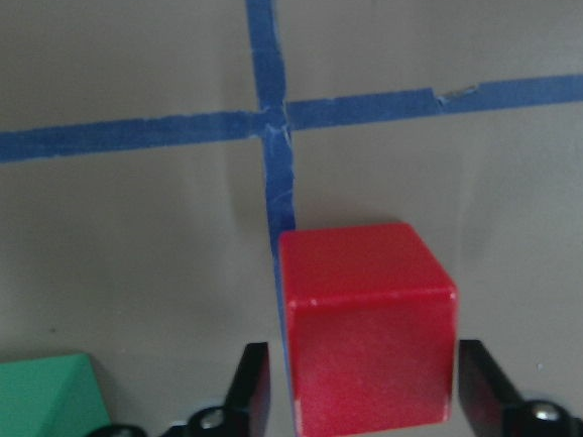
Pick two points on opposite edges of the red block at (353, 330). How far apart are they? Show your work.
Actual size: about 4.9 cm
Edge pixels: (287, 335), (455, 323)
Size in the image = sqrt((455 - 287)^2 + (335 - 323)^2) = 168 px
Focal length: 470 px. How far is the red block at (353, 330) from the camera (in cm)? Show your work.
Distance from the camera = focal length * actual size / size in the image = 470 * 4.9 / 168 = 13.7 cm
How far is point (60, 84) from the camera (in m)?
0.14
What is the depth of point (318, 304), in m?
0.13
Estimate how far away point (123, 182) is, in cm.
15.6
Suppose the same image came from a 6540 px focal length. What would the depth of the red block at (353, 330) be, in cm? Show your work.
Distance from the camera = focal length * actual size / size in the image = 6540 * 4.9 / 168 = 190.8 cm
